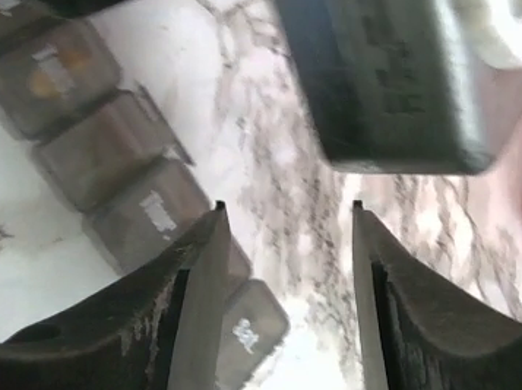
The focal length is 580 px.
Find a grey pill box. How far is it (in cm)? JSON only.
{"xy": [63, 70], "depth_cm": 17.9}
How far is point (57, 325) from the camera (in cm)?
7.9
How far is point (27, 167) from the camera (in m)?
0.198
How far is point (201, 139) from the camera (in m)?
0.231
